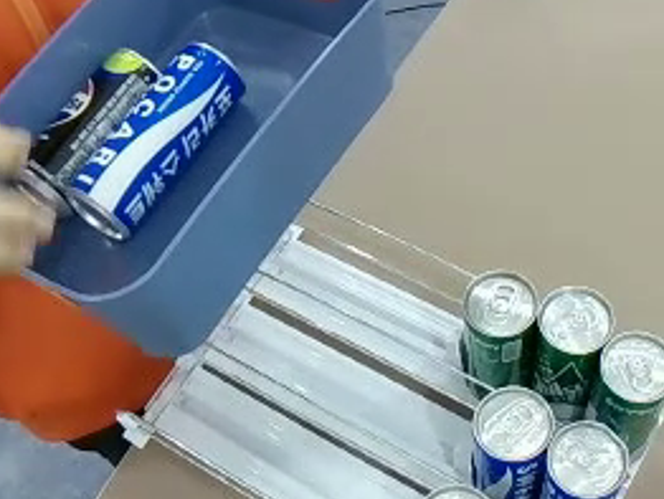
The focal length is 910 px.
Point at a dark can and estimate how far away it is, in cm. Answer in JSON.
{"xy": [574, 317], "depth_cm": 60.2}
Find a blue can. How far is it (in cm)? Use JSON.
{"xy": [196, 89], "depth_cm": 56.0}
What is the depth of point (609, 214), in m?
0.801
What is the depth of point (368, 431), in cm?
72.7
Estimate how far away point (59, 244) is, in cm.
55.8
